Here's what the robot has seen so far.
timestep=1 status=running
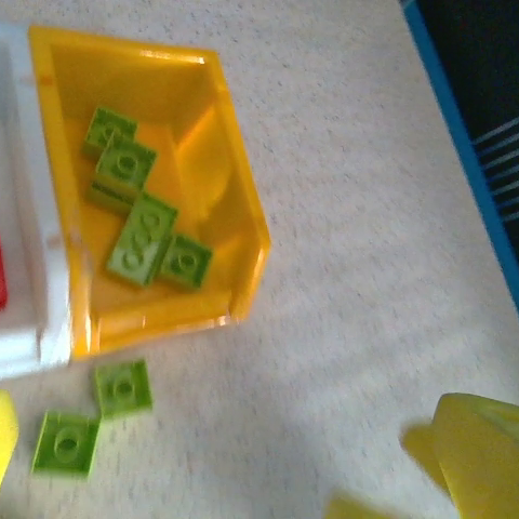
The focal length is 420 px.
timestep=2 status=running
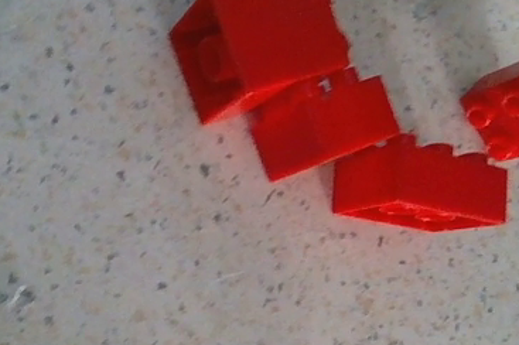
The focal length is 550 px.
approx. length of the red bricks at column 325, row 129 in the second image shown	4 centimetres
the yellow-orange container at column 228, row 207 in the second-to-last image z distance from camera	28 centimetres
